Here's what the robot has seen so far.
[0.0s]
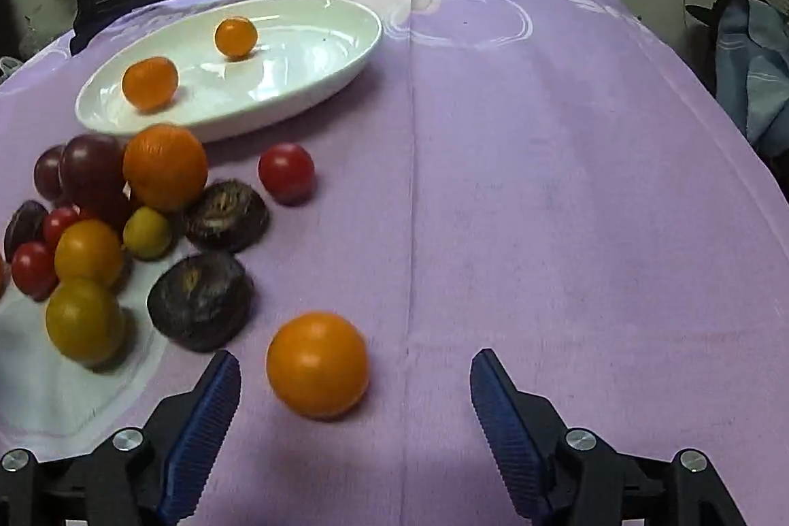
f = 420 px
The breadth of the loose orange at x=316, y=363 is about 3.4 centimetres.
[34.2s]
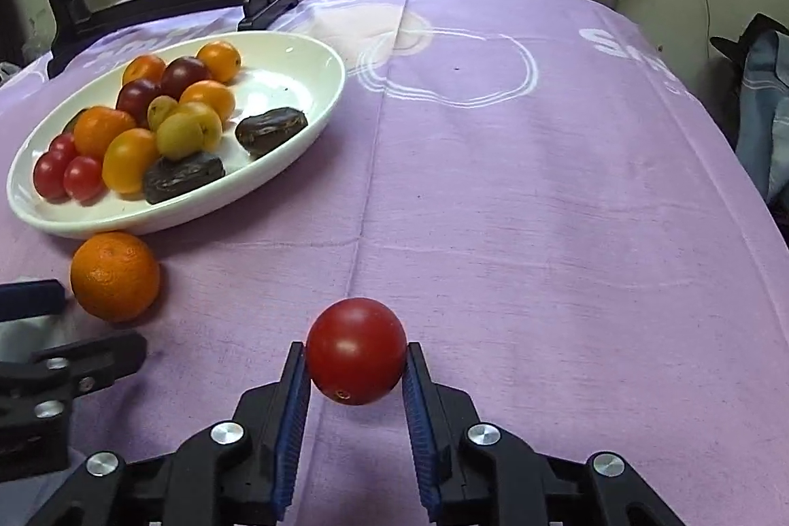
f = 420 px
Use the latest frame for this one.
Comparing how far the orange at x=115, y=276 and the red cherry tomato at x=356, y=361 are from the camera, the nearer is the red cherry tomato.
